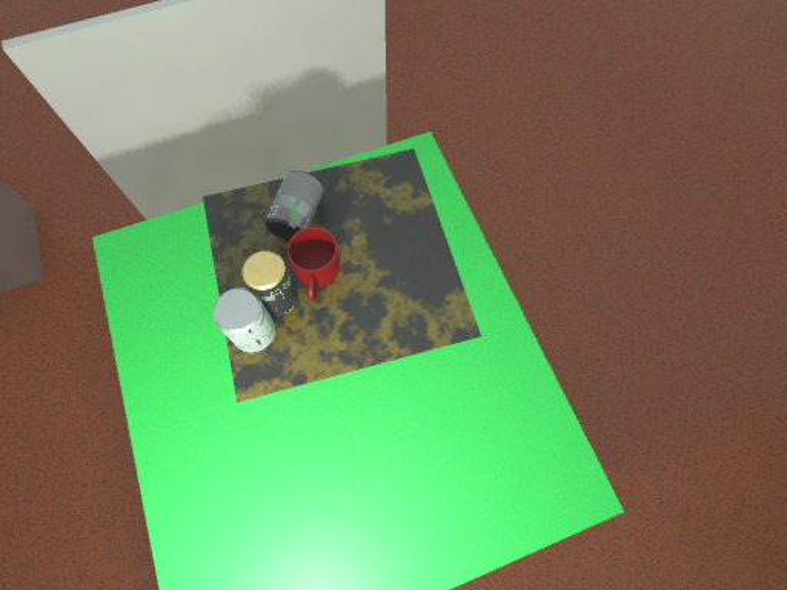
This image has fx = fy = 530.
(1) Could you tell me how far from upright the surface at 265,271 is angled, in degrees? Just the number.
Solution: 90
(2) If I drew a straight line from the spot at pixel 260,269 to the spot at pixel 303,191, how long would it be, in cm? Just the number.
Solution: 18.9
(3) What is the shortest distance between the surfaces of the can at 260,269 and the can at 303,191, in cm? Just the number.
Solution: 7.7
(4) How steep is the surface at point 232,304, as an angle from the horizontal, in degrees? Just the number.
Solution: 0
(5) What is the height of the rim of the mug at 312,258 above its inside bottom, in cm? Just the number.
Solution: 6.5
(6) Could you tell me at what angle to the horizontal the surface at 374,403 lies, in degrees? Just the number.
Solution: 0
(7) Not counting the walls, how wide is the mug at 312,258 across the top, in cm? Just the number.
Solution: 7.7
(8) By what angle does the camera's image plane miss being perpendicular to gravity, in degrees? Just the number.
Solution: 22
